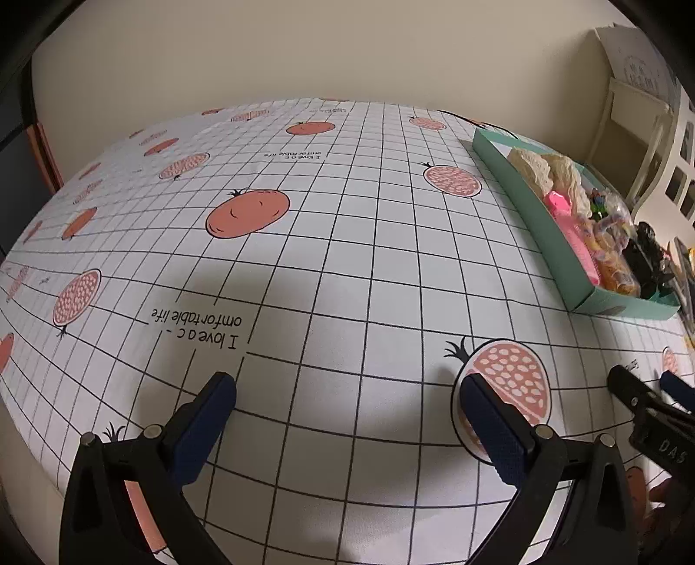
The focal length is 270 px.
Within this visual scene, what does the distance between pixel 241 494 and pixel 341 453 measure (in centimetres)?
4.8

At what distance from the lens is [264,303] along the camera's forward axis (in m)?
0.142

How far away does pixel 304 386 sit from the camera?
0.116m

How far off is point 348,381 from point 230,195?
0.192 meters

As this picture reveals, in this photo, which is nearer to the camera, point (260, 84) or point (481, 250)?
point (481, 250)

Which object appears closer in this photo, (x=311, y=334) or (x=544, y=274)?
(x=311, y=334)

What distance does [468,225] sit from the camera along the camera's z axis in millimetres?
190

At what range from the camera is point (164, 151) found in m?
0.317

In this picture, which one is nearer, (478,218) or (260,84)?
(478,218)

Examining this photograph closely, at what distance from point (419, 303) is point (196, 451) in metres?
0.128

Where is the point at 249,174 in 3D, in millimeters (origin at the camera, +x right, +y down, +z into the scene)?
(-98, -125, 235)

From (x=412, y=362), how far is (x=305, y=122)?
0.381 meters

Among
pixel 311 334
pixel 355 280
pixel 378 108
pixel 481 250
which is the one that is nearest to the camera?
pixel 311 334

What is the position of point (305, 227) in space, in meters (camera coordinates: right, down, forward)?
(-0.029, -0.050, 0.182)

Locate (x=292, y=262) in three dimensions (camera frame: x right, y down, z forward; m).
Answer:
(-0.033, -0.022, 0.161)

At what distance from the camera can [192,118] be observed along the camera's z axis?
442 millimetres

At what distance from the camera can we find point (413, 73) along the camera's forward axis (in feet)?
1.289

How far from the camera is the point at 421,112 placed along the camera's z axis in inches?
16.09

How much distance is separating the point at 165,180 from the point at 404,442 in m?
0.350

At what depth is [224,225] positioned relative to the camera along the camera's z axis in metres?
0.184

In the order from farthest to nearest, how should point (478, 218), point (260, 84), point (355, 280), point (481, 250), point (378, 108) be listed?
point (260, 84) > point (378, 108) > point (478, 218) > point (481, 250) > point (355, 280)

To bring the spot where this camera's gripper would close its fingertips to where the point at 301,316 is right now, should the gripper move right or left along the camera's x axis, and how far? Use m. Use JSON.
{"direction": "left", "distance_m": 0.023}

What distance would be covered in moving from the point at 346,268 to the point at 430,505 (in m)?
0.134

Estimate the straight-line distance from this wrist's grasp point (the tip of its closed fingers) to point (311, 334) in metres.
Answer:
0.024

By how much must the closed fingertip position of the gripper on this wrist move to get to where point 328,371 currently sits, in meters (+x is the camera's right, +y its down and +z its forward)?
(-0.008, -0.001, -0.010)

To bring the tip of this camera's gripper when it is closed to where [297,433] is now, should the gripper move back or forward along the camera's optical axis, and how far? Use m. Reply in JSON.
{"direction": "back", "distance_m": 0.028}

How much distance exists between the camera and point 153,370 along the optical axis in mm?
114
